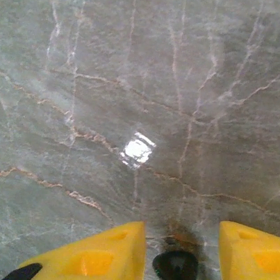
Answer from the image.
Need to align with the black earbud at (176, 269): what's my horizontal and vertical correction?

0.002 meters left, 0.005 meters down

